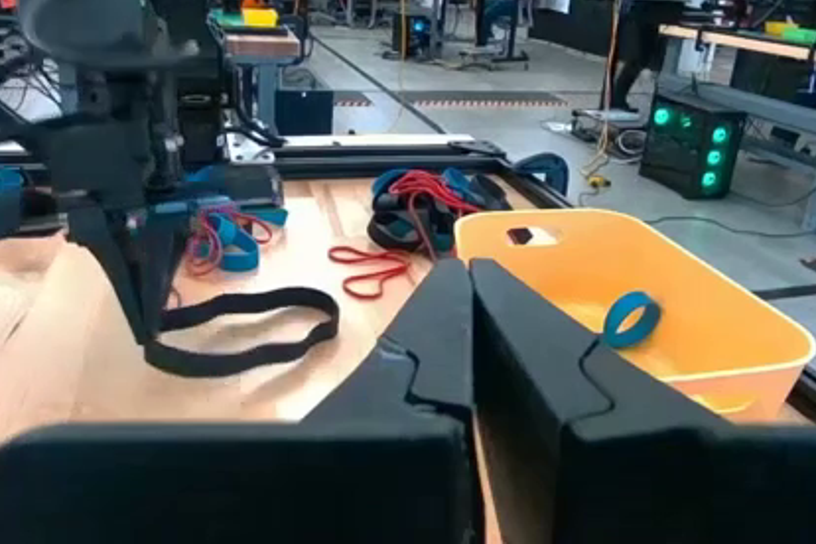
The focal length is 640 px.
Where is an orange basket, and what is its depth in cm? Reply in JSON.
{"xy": [724, 349], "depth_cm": 38.4}
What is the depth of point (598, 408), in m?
0.060
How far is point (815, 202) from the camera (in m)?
3.020
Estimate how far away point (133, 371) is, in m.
0.393
